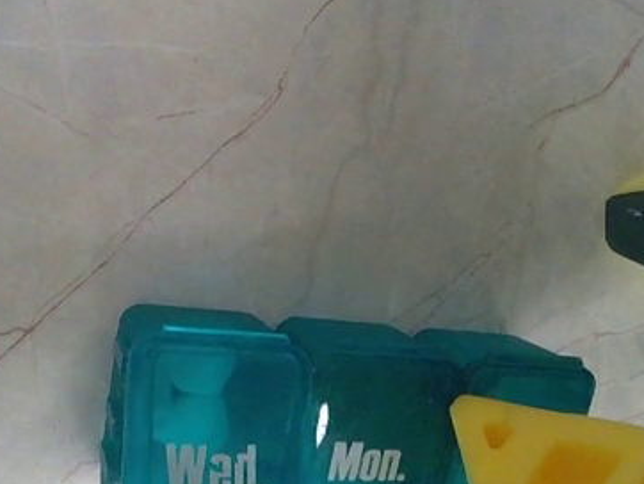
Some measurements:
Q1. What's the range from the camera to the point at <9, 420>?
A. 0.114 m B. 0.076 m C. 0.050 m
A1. A. 0.114 m

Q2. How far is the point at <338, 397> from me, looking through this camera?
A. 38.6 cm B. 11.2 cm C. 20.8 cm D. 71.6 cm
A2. B. 11.2 cm

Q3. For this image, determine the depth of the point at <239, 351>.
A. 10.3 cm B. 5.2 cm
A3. A. 10.3 cm

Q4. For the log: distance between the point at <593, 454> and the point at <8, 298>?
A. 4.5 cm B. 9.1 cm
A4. B. 9.1 cm

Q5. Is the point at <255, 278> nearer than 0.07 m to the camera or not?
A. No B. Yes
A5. A. No

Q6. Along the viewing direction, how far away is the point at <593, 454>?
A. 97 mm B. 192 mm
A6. A. 97 mm

